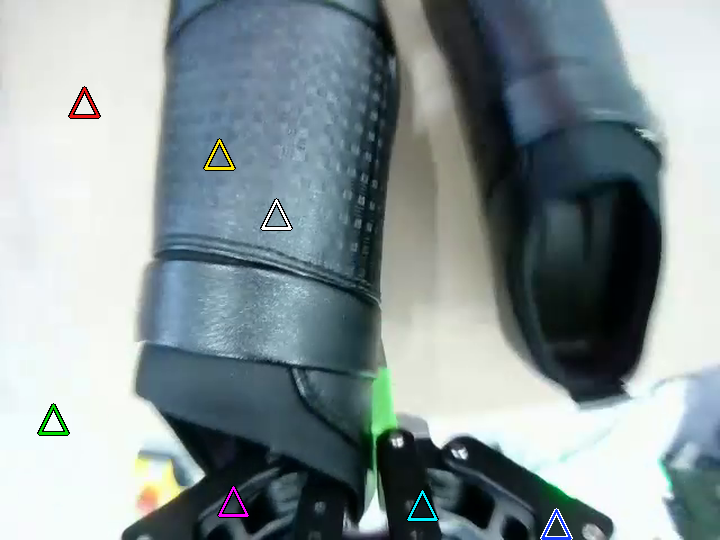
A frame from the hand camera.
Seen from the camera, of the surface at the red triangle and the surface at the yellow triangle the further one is the surface at the red triangle.
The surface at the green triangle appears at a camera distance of 344 millimetres.
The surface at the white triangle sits 86 millimetres from the camera.
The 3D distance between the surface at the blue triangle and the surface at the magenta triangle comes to 73 millimetres.
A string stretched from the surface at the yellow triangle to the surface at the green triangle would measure 445 millimetres.
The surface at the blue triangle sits 71 millimetres from the camera.
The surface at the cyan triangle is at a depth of 80 millimetres.
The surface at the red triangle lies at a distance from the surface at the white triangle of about 207 millimetres.
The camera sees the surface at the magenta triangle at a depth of 82 millimetres.
